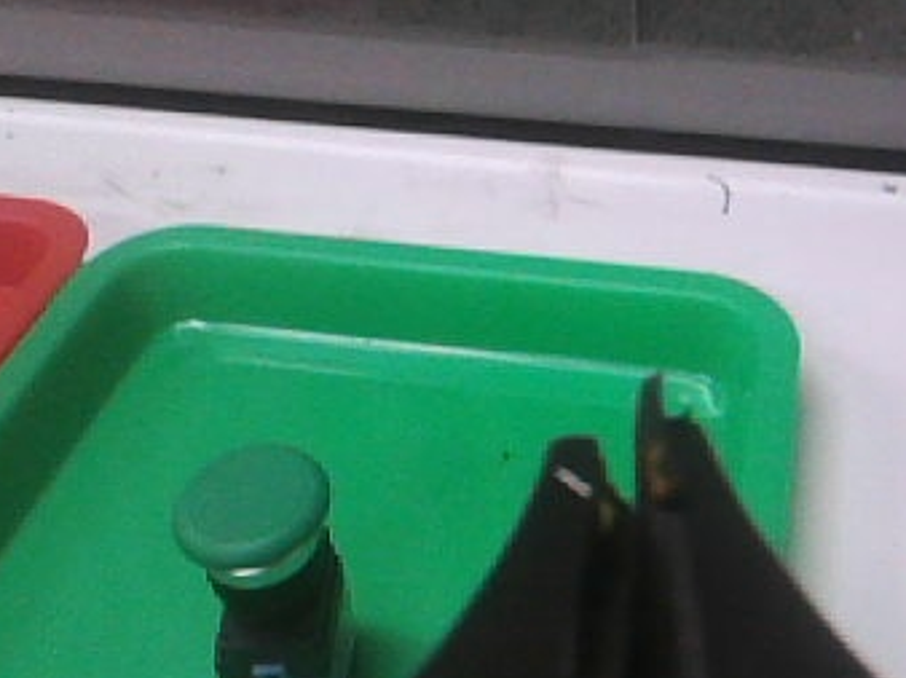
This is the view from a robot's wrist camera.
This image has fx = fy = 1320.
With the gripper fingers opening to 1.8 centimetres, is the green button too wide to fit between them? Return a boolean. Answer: true
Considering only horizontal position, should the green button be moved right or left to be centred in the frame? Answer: right
